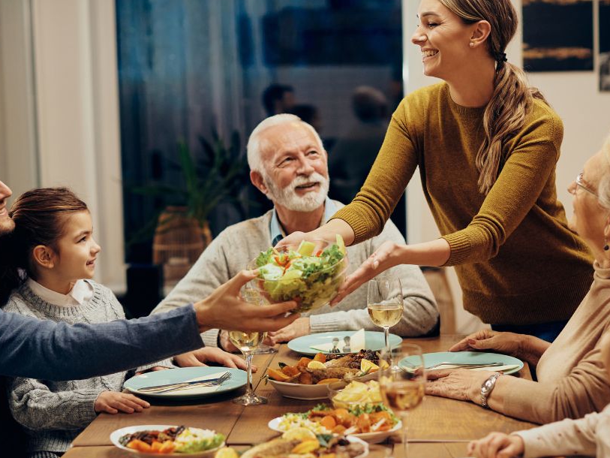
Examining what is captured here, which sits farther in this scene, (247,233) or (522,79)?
(247,233)

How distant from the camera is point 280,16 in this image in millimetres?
5263

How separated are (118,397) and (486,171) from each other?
3.69ft

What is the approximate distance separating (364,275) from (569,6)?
3182 mm

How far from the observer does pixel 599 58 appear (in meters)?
4.69

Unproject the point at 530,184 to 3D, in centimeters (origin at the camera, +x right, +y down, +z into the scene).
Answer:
(57, -11, 219)

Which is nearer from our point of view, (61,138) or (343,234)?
(343,234)

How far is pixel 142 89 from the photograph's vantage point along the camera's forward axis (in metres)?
5.29

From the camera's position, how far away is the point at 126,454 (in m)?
1.60

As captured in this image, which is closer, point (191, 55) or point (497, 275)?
point (497, 275)

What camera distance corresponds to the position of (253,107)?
530cm

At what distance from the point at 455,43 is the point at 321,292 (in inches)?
34.5

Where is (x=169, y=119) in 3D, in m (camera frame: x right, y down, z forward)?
(-0.82, -0.67, 5.31)

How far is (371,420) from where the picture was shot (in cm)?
163

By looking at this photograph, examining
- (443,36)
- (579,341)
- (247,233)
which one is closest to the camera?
(579,341)

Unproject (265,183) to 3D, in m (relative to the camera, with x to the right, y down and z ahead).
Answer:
(-0.13, -0.15, 2.93)

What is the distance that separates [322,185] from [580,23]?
2.52 meters

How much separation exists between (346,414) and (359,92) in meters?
3.83

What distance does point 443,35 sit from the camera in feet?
7.50

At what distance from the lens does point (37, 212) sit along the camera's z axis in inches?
87.3

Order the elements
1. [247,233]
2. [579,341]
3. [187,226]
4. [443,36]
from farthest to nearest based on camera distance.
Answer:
1. [187,226]
2. [247,233]
3. [443,36]
4. [579,341]

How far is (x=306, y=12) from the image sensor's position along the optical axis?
525cm

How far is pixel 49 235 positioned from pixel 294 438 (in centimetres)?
101
